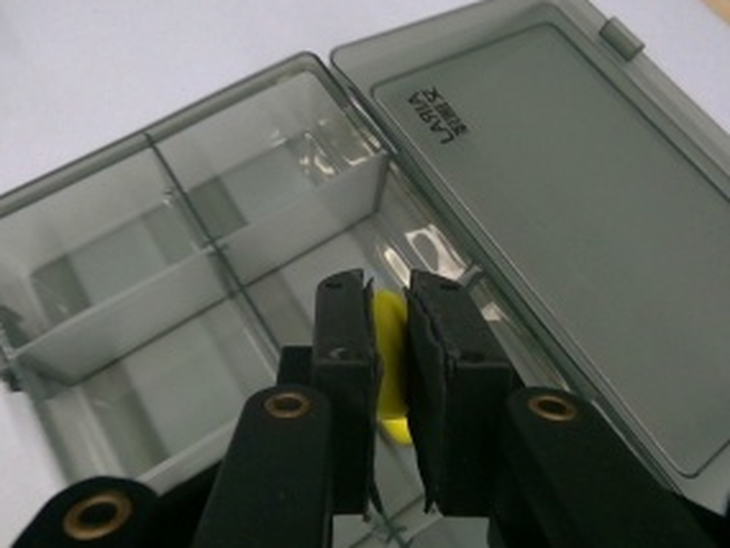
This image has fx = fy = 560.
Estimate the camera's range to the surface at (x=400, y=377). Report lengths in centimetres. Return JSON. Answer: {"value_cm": 8.4}
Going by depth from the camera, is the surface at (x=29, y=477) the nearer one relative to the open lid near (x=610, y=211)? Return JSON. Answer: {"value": true}
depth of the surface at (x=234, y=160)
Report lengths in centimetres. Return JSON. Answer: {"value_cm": 21.8}
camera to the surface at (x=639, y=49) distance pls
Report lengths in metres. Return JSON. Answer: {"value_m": 0.253}
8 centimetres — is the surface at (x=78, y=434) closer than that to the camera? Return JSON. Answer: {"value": false}
